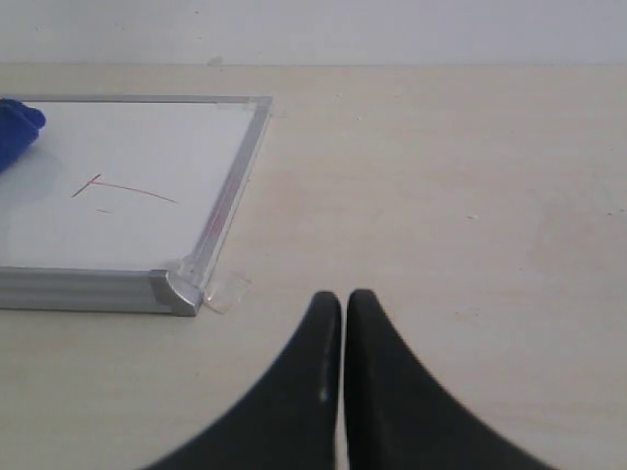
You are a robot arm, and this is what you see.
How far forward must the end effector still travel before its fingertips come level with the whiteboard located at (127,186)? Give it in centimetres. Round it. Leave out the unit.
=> 31
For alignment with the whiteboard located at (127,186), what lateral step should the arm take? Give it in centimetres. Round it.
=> 18 to the left
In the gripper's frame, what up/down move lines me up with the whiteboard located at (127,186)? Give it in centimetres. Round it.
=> 8 down
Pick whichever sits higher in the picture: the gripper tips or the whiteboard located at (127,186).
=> the whiteboard located at (127,186)
